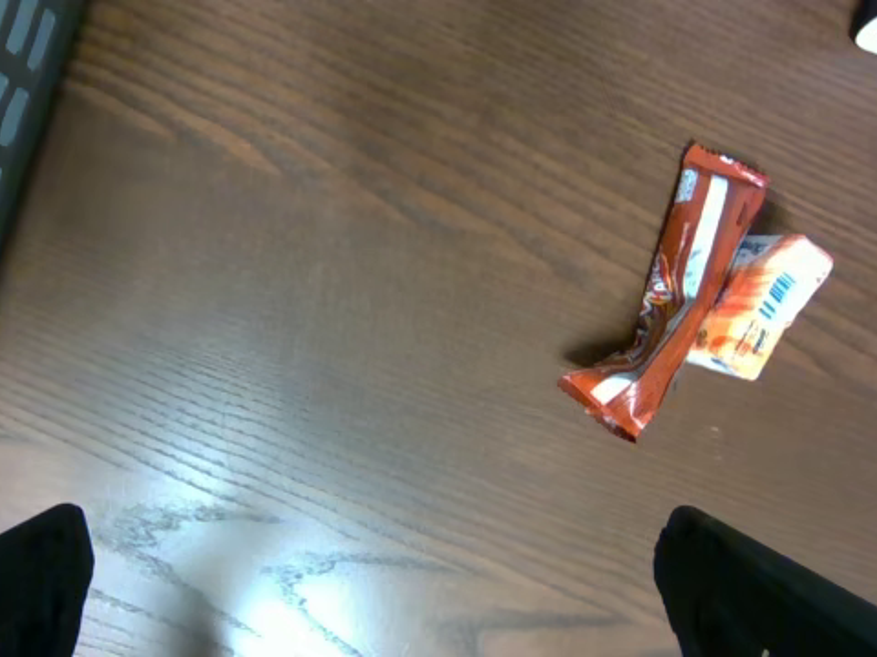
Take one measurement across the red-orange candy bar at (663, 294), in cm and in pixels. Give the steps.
True span ~ 17.0 cm
Opposite edges: (595, 418), (737, 163)
Span in the image = sqrt((737 - 595)**2 + (418 - 163)**2) = 292 px
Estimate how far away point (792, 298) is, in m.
0.299
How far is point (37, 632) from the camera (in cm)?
8.3
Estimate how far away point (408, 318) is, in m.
0.336
